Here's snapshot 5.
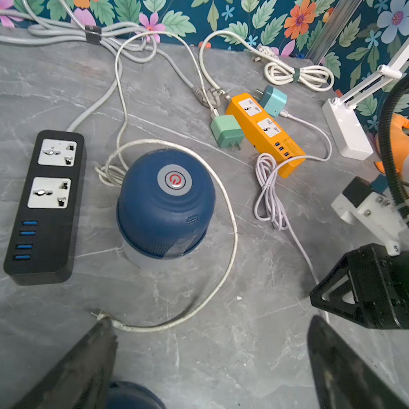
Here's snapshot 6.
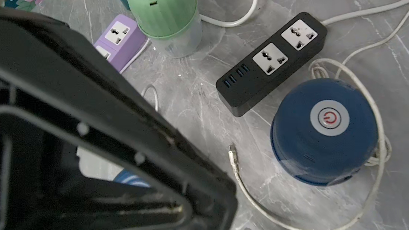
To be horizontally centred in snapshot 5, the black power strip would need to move right.
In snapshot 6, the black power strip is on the right.
